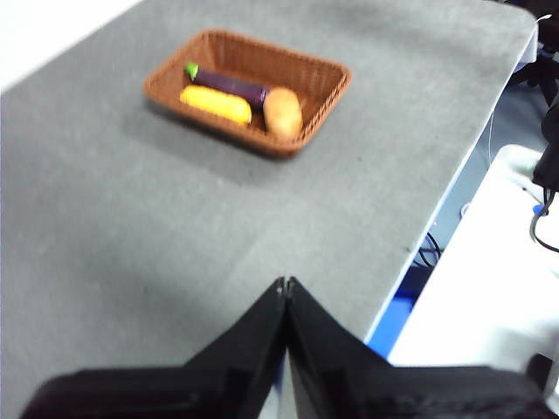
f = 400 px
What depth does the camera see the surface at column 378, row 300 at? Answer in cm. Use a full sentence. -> The surface at column 378, row 300 appears at a camera distance of 46.2 cm.
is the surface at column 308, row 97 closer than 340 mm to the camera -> no
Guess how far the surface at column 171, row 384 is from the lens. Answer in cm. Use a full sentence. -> Looking through the camera, the surface at column 171, row 384 is about 5.5 cm away.
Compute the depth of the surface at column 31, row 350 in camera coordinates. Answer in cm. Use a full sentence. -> The surface at column 31, row 350 has a depth from the camera of 45.5 cm.
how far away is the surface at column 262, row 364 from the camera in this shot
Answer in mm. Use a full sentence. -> The z-distance from the camera to the surface at column 262, row 364 is 84 mm.
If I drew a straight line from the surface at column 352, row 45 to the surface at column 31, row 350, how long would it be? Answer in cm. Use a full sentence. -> The distance separating the surface at column 352, row 45 and the surface at column 31, row 350 is roughly 68.5 cm.
